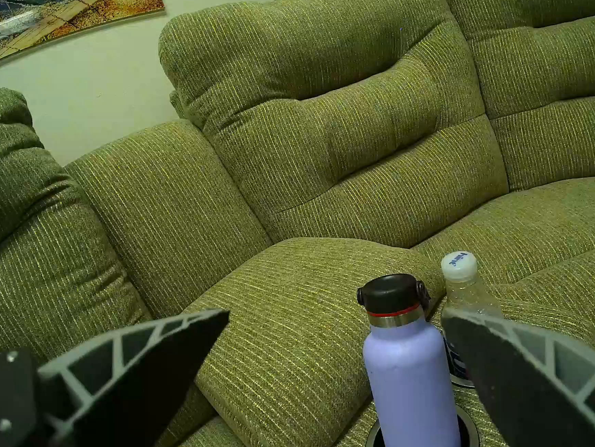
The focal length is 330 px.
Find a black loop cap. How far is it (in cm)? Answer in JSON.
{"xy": [396, 293], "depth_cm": 25.6}
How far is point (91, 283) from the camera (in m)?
0.468
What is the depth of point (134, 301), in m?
0.520
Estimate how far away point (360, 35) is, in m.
0.741
